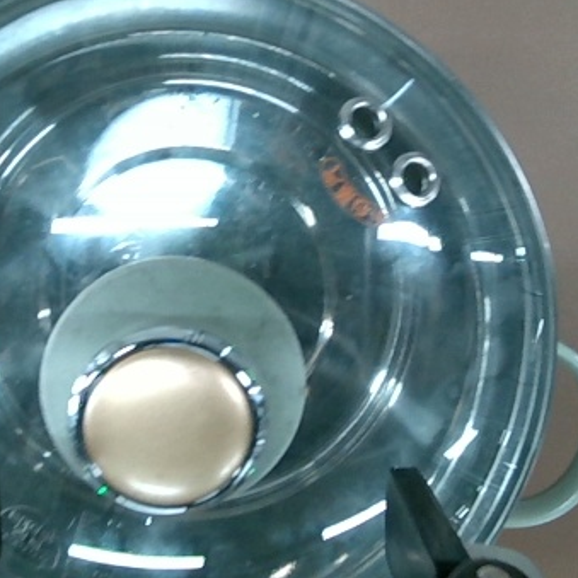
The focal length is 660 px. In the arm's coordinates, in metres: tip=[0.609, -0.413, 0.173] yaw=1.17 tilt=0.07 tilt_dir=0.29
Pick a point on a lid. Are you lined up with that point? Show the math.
Lid: pixel (111, 294)
Going straight down, the gripper lands at: (194, 482)
Offset right in the image ≈ -0.020 m
Offset up in the image ≈ 0.047 m
Image right, in the arm's axes = (cos(yaw), sin(yaw)) = (cos(1.17), sin(1.17)) = (0.390, 0.921)
Image up, in the arm's axes = (-sin(yaw), cos(yaw)) = (-0.921, 0.390)
Move = offset right · image right + offset up · image up = -0.020 · (0.390, 0.921) + 0.047 · (-0.921, 0.390) = (-0.051, 0.000) m
Target = tip + move = (0.609, -0.413) + (-0.051, 0.000) = (0.558, -0.413) m
Length of the move = √((-0.051)² + 0.000²) = 0.051 m
Lined up (within 0.02 m)? 0.051 ≥ 0.02, so no
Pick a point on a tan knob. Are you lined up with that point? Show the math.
Tan knob: pixel (167, 416)
Going straight down, the gripper lands at: (194, 482)
Offset right in the image ≈ -0.005 m
Offset up in the image ≈ 0.025 m
Image right, in the arm's axes = (cos(yaw), sin(yaw)) = (cos(1.17), sin(1.17)) = (0.390, 0.921)
Image up, in the arm's axes = (-sin(yaw), cos(yaw)) = (-0.921, 0.390)
Move = offset right · image right + offset up · image up = -0.005 · (0.390, 0.921) + 0.025 · (-0.921, 0.390) = (-0.025, 0.005) m
Target = tip + move = (0.609, -0.413) + (-0.025, 0.005) = (0.584, -0.408) m
Length of the move = √((-0.025)² + 0.005²) = 0.025 m
Lined up (within 0.02 m)? 0.025 ≥ 0.02, so no
